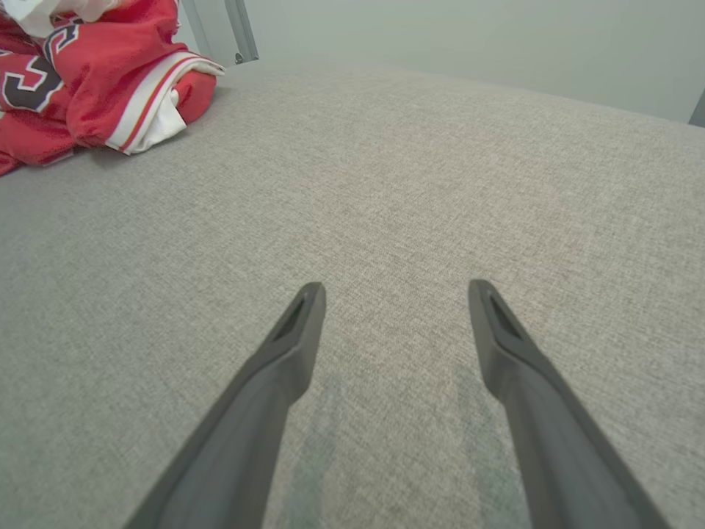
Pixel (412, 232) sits 7.2 inches from the camera.
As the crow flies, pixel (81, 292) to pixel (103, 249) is 1.2 inches.
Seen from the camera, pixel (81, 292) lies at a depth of 7.9 inches.
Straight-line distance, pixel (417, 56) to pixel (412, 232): 25.2 inches.
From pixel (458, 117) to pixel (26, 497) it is 12.5 inches.
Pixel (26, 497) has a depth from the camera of 5.4 inches.
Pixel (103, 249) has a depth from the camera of 8.7 inches.
